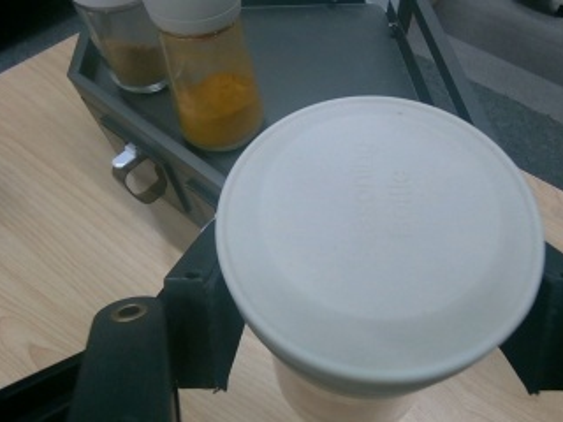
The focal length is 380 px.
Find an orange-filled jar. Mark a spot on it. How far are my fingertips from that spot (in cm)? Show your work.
Where the fingertips would meet: pixel (356, 233), depth ≈ 11.2 cm
Orange-filled jar: pixel (199, 23), depth ≈ 20.1 cm
Ahead = object depth - fingertip depth = 20.1 - 11.2 = 8.9 cm
Right of the fingertips ≈ -7.6 cm
Down from the fingertips ≈ -10.6 cm
Straight-line distance = √(ahead² + right² + down²) = √(8.9² + (-7.6)² + (-10.6)²) = 15.8 cm
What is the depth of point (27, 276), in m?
0.343
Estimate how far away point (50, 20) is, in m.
1.472
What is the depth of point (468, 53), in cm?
154.1
